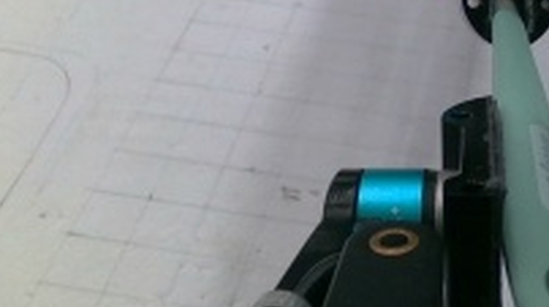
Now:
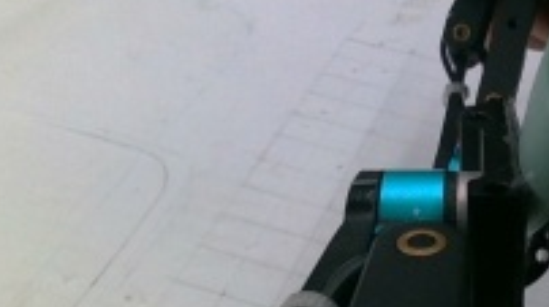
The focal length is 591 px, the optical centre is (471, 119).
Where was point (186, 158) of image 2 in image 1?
[88, 58]
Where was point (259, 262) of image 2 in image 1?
[186, 159]
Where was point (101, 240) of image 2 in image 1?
[3, 158]
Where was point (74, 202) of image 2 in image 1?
out of view
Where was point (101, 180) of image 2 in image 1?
out of view
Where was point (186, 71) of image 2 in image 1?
out of view
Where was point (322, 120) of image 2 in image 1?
out of view
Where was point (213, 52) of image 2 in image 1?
out of view
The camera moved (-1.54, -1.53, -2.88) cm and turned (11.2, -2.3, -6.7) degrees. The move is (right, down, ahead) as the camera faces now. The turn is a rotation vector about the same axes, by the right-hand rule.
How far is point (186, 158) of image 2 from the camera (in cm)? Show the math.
Same point in image 1: (88, 58)
Lens distortion: small
With the camera's turn undone = (88, 58) rotated by (-11.2, 2.3, 6.7) degrees = (126, 132)
Parallax in x = 126 - 186 = -60 px
Pixels from centre = 126 - 471 = -345 px
Depth = (focal length · move right - pixels from centre · move ahead) / parallax = (591 · (-1.54) - (-345) · (-2.88)) / (-60) = (-910.14 - 993.6) / (-60) = -1903.74 / (-60) = 31.7 cm
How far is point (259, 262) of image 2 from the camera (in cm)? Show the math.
Same point in image 1: (186, 159)
Lens distortion: small
With the camera's turn undone = (186, 159) rotated by (-11.2, 2.3, 6.7) degrees = (198, 243)
Parallax in x = 198 - 259 = -61 px
Pixels from centre = 198 - 471 = -273 px
Depth = (focal length · move right - pixels from centre · move ahead) / parallax = (591 · (-1.54) - (-273) · (-2.88)) / (-61) = (-910.14 - 786.24) / (-61) = -1696.38 / (-61) = 27.8 cm
